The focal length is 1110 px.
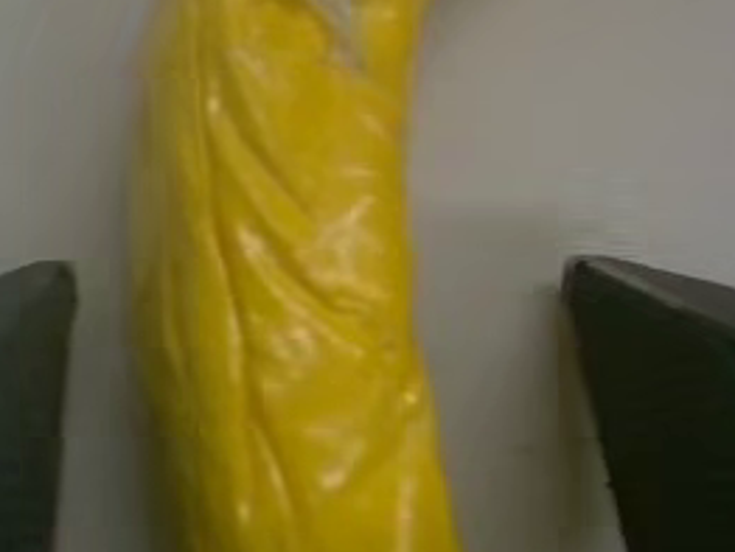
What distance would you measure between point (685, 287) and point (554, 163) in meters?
0.024

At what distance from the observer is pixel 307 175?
0.242 ft

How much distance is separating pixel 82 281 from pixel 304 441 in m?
0.040

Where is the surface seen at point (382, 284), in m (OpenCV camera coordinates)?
(0.001, 0.001, 0.074)

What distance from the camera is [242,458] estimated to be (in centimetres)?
6.9

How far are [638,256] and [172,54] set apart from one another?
0.054m

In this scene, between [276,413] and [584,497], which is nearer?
[276,413]

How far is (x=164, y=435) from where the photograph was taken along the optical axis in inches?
2.94

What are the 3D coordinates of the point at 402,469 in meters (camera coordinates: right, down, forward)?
(0.002, 0.012, 0.071)

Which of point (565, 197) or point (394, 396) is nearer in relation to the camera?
point (394, 396)

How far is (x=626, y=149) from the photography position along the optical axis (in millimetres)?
116

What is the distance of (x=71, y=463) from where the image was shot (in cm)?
9.3

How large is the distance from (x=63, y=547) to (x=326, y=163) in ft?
0.133

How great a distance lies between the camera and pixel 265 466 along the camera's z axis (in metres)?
0.069

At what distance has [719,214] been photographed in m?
0.115

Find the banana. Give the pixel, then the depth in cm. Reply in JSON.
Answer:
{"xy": [312, 351], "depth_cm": 7.1}

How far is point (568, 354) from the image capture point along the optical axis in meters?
0.108
